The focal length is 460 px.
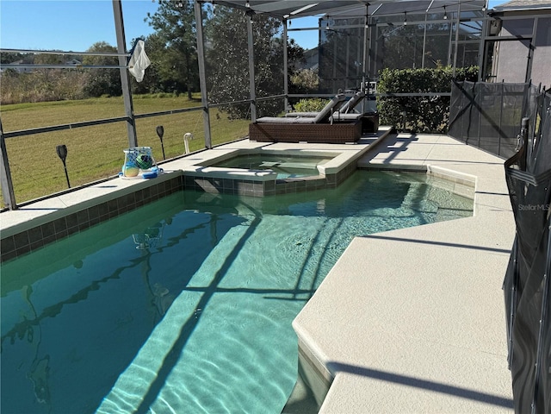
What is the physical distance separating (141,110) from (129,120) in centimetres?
597

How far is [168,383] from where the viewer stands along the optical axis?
2.74m

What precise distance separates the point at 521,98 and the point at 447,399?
6.64 metres

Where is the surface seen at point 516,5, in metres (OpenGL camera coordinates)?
(6.53, 5.43, -12.52)

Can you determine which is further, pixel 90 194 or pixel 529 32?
pixel 529 32

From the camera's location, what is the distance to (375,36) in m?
13.5

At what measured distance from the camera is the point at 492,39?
13.3m

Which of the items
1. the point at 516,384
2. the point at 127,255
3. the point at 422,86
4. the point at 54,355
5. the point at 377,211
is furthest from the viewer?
the point at 422,86

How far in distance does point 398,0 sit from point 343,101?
7.26ft

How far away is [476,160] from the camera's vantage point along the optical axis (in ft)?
26.0

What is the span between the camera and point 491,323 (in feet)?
8.97

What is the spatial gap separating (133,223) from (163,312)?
2464 mm

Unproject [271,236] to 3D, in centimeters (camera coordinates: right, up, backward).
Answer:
(-4, -33, -515)

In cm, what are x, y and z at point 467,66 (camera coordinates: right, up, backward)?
(552, 403, -1334)

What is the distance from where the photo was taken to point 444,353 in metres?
2.46

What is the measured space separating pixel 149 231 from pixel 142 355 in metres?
2.69

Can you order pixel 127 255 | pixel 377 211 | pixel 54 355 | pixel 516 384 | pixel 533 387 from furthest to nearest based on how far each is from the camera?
pixel 377 211, pixel 127 255, pixel 54 355, pixel 516 384, pixel 533 387

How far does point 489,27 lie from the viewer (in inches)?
547

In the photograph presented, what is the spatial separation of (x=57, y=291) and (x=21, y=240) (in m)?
0.90

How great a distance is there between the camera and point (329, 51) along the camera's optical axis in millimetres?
14336

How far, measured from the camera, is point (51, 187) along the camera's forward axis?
820cm

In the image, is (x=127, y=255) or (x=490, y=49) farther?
(x=490, y=49)
